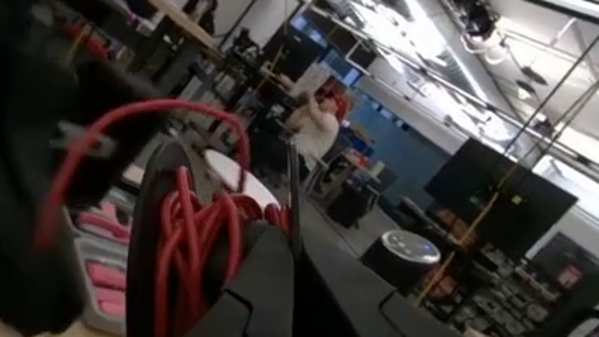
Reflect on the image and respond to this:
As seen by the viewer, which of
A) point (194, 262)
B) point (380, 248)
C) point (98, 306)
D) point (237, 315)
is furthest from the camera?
point (380, 248)

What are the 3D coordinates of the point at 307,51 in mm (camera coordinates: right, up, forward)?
(55, 983, 4140)

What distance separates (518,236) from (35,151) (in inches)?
104.15

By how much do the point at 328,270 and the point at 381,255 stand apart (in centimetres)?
100.6

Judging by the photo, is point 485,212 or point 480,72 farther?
point 480,72

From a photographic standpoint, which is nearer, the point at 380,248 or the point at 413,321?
the point at 413,321

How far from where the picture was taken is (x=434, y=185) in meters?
2.927

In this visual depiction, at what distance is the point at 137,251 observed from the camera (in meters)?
0.113

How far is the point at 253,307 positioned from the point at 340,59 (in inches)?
206.83

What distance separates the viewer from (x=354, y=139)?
5205 mm

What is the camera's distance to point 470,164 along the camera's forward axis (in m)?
2.785

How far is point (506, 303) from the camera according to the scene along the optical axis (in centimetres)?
495.0

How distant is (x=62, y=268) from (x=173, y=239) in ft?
0.093

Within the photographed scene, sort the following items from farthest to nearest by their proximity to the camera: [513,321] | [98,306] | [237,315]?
[513,321] → [98,306] → [237,315]

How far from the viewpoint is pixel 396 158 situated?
5144 mm

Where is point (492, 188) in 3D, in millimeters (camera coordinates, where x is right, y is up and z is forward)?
(954, -101, 2555)

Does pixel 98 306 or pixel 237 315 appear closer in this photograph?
pixel 237 315

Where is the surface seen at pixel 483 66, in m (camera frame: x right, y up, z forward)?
(1.792, 1.003, 5.015)

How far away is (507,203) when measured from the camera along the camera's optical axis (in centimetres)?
248.3

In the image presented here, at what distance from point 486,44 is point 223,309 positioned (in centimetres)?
525.4

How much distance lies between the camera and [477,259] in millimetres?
2542

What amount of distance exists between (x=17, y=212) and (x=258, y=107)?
4.070 meters

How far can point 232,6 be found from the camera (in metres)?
5.135
